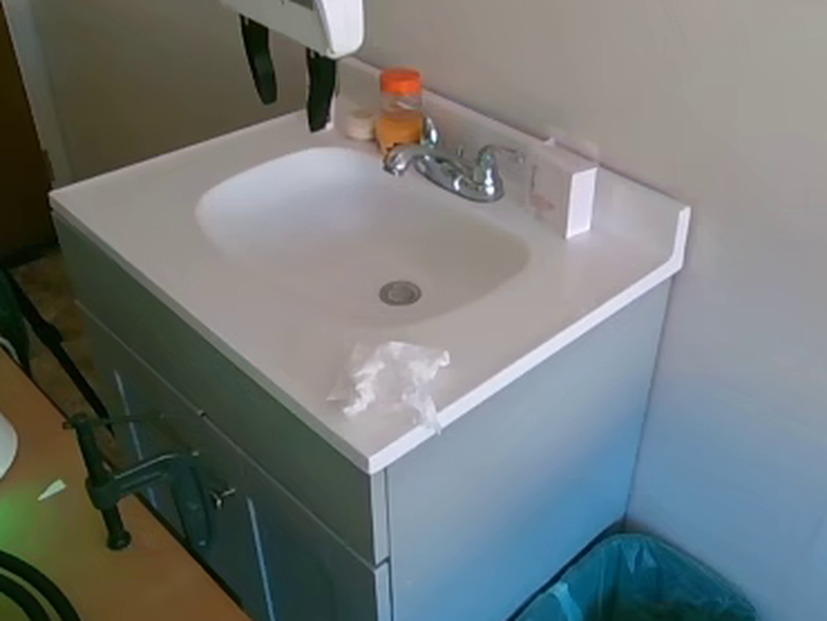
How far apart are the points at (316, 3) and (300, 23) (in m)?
0.039
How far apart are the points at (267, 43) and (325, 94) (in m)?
0.097
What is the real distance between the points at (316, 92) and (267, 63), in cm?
9.5
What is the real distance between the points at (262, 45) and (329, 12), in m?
0.158
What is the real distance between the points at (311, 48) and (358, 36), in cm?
5.3
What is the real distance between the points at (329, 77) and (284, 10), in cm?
7.6
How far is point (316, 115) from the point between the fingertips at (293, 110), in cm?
5.2
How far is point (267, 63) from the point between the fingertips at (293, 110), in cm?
5.7
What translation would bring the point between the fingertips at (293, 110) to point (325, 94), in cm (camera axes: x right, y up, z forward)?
4.2, 0.6, -4.8
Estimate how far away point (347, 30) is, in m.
0.811
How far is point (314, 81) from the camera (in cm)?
86.6
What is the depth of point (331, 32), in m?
0.801
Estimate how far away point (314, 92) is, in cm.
87.4
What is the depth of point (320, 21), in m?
0.806
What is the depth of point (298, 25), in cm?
83.3
